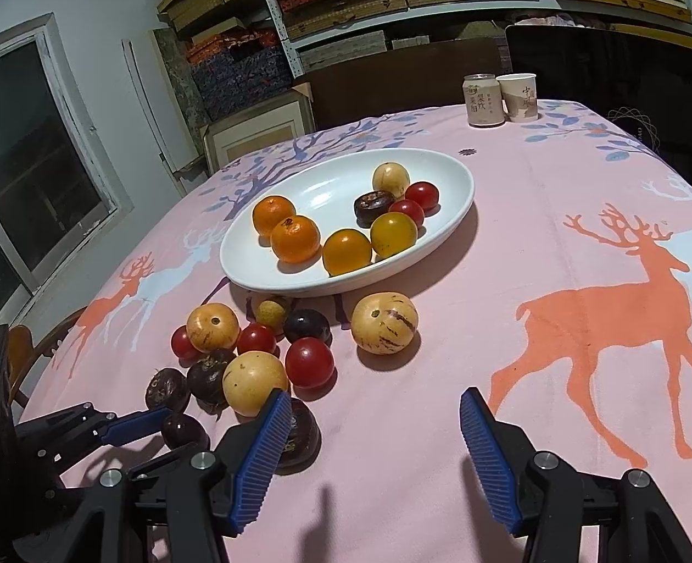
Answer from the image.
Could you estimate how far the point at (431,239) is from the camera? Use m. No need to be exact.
0.23m
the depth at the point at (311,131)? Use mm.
1414mm
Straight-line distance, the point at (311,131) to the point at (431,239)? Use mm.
1368mm
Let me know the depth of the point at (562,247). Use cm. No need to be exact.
23cm
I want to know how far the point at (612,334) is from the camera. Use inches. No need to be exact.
6in
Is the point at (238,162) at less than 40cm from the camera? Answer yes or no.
No
